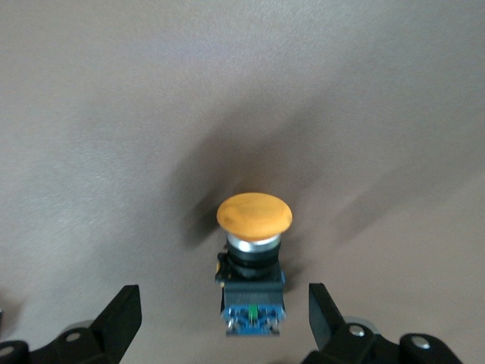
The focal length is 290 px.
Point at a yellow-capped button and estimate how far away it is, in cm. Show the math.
Position in the image: (255, 216)
Edges: (217, 216), (292, 216)
Apparent span = 292 − 217 = 75 px
Actual span ≈ 3.9 cm
Depth = focal length × actual span ÷ apparent span = 290 × 3.9 ÷ 75 = 15.1 cm
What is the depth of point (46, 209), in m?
0.173
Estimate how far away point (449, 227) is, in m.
0.181
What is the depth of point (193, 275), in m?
0.192
